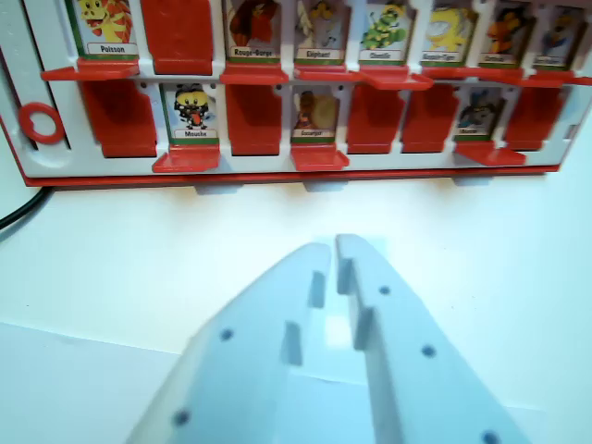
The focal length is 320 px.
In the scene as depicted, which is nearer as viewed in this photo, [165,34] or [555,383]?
[165,34]

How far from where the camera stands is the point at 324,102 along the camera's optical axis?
0.17 metres

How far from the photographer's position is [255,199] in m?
0.19

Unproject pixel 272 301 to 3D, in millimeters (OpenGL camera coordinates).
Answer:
(-7, -21, -77)

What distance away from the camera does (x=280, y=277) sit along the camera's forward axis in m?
0.09

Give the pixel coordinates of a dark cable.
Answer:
(15, 217)

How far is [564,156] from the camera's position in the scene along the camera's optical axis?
0.20 metres

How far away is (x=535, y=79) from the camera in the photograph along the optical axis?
0.526 feet

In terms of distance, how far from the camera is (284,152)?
0.570 ft

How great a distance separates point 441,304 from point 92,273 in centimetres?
19.1

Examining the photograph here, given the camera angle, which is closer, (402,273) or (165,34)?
(165,34)

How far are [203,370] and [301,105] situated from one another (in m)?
0.14

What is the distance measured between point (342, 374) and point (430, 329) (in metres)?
0.12

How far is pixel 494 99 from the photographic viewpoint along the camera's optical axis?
175 millimetres

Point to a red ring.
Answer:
(40,123)

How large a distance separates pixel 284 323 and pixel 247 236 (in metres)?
0.12

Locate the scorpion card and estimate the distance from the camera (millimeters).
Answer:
[315, 112], 167 millimeters

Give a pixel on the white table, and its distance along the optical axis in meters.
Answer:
(111,268), 0.169 meters

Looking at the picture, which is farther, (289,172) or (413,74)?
(289,172)

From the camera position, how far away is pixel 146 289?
0.17m

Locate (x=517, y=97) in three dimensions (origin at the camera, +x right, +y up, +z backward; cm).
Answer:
(11.8, 6.3, -17.4)
